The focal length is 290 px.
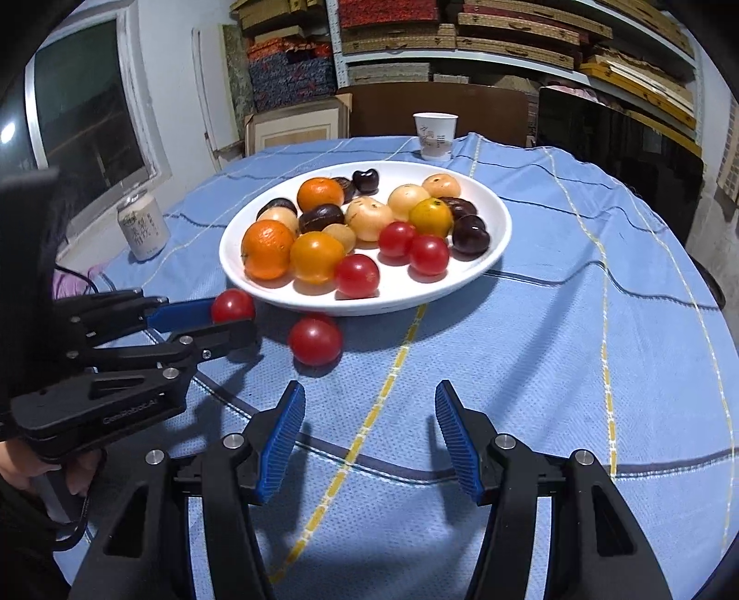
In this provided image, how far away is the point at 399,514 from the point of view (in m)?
0.104

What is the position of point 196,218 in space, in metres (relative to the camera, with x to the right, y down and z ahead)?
(-0.267, -0.147, 0.359)

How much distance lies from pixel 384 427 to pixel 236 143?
176.2cm

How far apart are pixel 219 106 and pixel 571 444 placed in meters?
1.823

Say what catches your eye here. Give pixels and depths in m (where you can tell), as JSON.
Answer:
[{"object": "drink can", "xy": [142, 226], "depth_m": 0.271}, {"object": "plate", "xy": [458, 271]}]

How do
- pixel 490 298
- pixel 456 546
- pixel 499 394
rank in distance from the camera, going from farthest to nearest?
pixel 490 298 → pixel 499 394 → pixel 456 546

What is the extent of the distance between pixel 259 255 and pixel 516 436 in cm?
19.2

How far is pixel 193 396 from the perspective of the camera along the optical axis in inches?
6.20

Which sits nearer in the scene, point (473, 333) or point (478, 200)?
point (473, 333)

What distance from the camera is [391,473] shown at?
0.120 metres

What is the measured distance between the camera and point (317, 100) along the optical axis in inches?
43.65

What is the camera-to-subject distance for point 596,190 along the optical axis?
0.339 m

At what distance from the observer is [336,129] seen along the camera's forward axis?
3.780 feet

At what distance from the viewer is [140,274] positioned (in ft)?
0.912

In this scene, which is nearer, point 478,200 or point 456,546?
point 456,546

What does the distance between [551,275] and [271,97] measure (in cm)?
175.8

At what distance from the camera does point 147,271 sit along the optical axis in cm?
27.9

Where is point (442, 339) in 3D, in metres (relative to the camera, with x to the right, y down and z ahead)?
(0.045, 0.015, 0.175)
